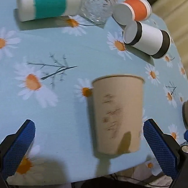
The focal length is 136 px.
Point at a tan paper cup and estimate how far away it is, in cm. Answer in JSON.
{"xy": [118, 114], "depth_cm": 13.5}
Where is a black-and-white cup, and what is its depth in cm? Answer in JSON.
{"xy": [148, 39], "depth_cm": 24.7}
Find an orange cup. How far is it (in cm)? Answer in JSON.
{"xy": [133, 10], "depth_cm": 26.4}
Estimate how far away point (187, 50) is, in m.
0.80
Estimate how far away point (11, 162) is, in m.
0.07
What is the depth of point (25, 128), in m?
0.09
